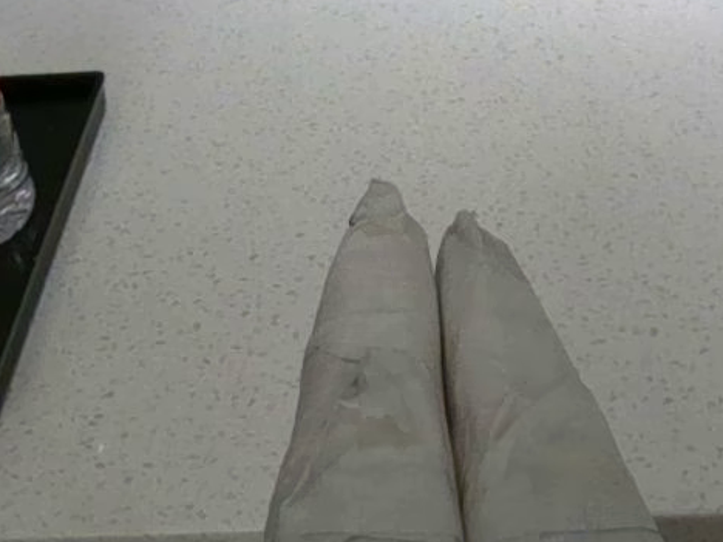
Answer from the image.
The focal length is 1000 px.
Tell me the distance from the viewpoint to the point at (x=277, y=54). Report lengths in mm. 571 mm
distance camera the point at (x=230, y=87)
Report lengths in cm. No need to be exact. 55 cm
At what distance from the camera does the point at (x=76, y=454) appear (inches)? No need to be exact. 14 in
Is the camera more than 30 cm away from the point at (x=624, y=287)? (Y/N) Y
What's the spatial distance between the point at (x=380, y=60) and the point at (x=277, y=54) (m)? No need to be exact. 0.06 m
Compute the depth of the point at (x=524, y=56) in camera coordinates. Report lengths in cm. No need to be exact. 55 cm
